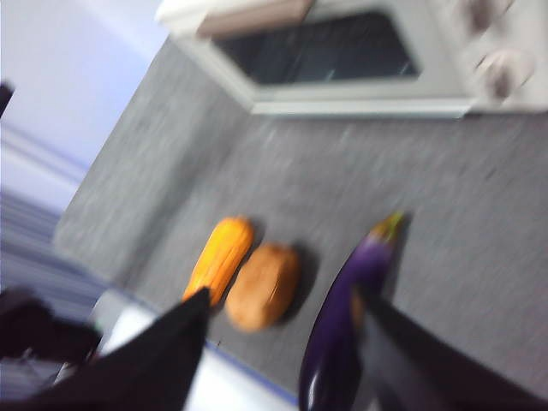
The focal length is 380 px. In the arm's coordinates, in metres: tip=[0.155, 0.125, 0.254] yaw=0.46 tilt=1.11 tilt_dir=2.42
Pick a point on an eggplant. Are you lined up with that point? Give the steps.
Eggplant: at (365, 261)
Going straight down, the gripper lands at: (472, 397)
Offset right in the image ≈ -0.053 m
Offset up in the image ≈ 0.108 m
Image right, in the arm's axes = (cos(yaw), sin(yaw)) = (cos(0.46), sin(0.46)) = (0.896, 0.444)
Image up, in the arm's axes = (-sin(yaw), cos(yaw)) = (-0.444, 0.896)
Move = offset right × image right + offset up × image up = -0.053 × (0.896, 0.444) + 0.108 × (-0.444, 0.896) = (-0.095, 0.073) m
Target = tip + move = (0.155, 0.125) + (-0.095, 0.073) = (0.060, 0.198) m
Length of the move = √((-0.095)² + 0.073²) = 0.120 m
Lined up (within 0.02 m)? 0.120 ≥ 0.02, so no
